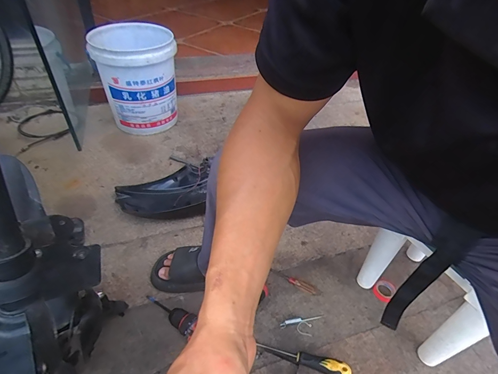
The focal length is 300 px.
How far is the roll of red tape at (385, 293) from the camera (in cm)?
76.3
